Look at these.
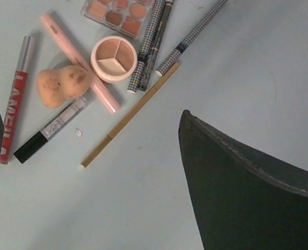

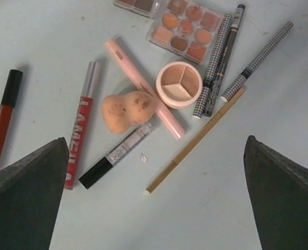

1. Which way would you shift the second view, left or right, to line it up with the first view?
Left.
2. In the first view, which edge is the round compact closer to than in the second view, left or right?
Left.
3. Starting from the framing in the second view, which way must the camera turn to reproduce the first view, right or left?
Right.
